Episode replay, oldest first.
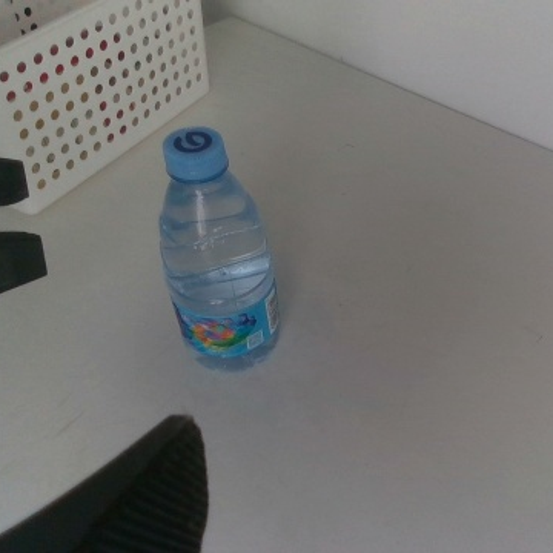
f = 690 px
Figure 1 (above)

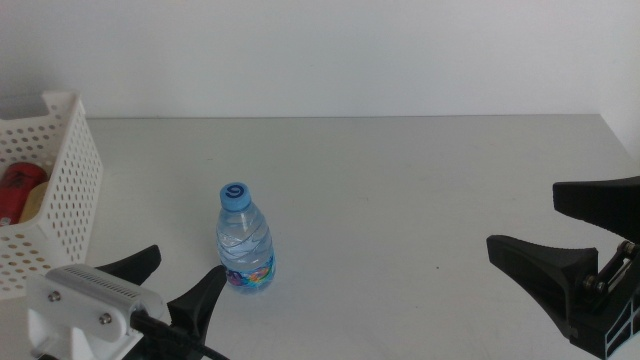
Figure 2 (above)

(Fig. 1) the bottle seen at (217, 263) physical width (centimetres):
6.0
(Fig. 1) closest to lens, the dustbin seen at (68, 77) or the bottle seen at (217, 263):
bottle
